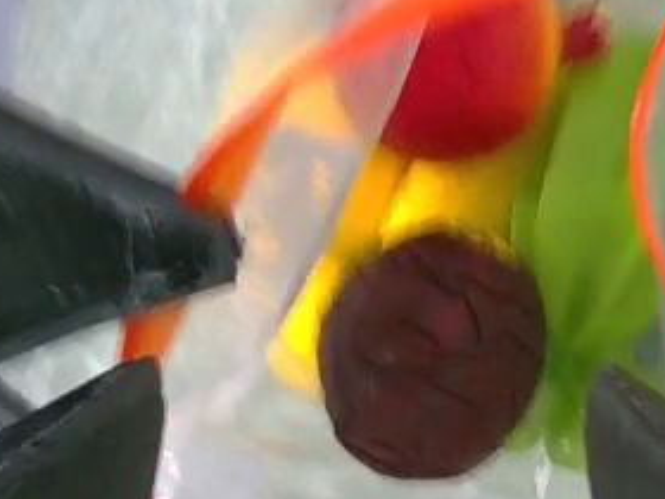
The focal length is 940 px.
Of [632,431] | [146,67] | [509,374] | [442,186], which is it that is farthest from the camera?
[146,67]

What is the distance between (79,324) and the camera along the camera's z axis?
0.553 feet

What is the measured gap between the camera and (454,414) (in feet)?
0.782

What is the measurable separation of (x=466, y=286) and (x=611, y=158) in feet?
0.184

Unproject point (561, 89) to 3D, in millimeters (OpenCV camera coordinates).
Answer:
(65, -46, 262)

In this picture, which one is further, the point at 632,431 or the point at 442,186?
the point at 442,186

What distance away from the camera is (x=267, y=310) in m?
0.215

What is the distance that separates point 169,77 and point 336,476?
0.249 m

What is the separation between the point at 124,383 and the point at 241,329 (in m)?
0.079

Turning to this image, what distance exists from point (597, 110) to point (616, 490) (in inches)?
6.09

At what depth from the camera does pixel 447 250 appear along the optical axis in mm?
246

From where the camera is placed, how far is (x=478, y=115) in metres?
0.247

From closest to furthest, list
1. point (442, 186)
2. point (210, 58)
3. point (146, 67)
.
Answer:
point (442, 186)
point (210, 58)
point (146, 67)

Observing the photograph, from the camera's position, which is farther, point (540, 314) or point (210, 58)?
point (210, 58)

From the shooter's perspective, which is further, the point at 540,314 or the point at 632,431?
the point at 540,314

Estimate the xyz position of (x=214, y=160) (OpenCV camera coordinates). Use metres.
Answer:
(-0.021, -0.016, 0.169)

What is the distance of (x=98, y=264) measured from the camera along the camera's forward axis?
166 millimetres

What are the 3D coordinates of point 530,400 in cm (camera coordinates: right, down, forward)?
(5.5, 4.2, 25.3)

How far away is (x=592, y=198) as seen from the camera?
0.253m

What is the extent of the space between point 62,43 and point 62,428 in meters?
0.558

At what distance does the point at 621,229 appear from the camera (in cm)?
25.3

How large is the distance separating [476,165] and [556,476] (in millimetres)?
134

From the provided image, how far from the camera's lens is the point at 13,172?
0.158 metres
